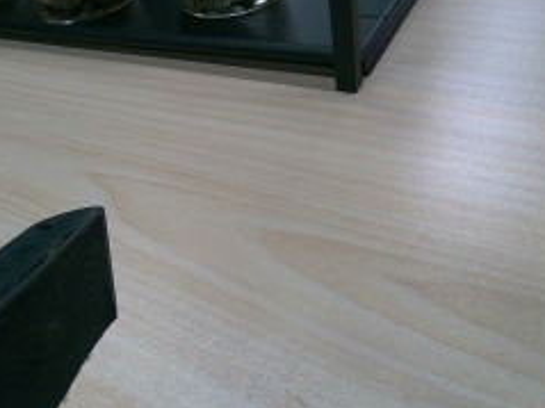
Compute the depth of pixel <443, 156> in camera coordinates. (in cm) 18.9 cm
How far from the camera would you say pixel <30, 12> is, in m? 0.345 m
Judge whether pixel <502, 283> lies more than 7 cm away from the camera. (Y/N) Y
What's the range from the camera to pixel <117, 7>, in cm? 32.4 cm
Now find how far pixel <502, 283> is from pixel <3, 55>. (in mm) 315 mm
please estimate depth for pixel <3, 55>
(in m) 0.315 m
